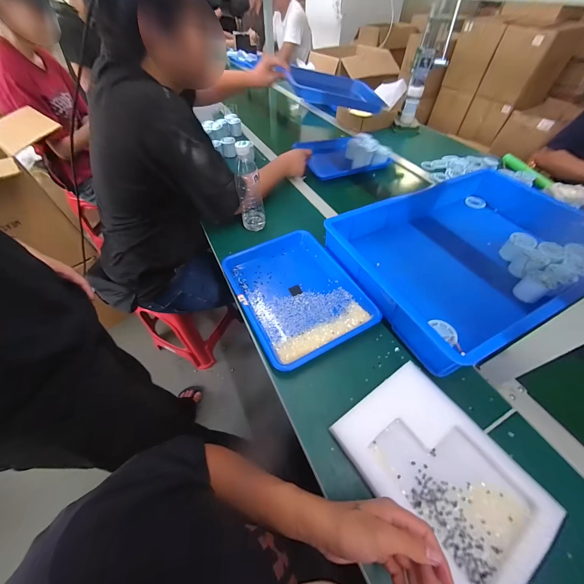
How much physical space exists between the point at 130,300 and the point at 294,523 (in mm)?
725

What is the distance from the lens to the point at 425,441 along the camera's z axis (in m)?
0.374

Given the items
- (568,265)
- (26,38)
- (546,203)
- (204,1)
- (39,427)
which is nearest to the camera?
(39,427)

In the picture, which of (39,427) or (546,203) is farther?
(546,203)

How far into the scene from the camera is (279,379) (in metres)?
0.447

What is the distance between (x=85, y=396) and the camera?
456 millimetres

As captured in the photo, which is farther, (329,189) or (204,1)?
(329,189)

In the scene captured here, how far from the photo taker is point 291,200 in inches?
31.13

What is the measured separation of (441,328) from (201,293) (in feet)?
2.184

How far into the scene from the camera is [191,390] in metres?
1.095

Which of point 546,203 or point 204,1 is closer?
point 204,1

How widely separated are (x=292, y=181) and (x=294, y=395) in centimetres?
72.0

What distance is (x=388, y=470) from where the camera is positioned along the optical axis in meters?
0.354

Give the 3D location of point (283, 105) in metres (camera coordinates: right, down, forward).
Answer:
(-0.060, -1.306, 1.718)

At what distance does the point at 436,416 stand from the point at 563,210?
0.673m

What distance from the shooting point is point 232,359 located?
47.15 inches

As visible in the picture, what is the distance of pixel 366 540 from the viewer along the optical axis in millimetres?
242

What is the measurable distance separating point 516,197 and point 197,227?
93.1cm

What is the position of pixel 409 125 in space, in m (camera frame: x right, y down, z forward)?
(0.542, -0.770, 1.132)

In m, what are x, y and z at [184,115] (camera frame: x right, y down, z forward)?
(-0.218, -0.358, 0.499)

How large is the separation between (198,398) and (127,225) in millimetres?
778

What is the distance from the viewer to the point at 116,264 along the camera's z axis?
0.702 m

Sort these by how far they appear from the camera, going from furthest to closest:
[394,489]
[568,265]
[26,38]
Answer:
[26,38] > [568,265] > [394,489]
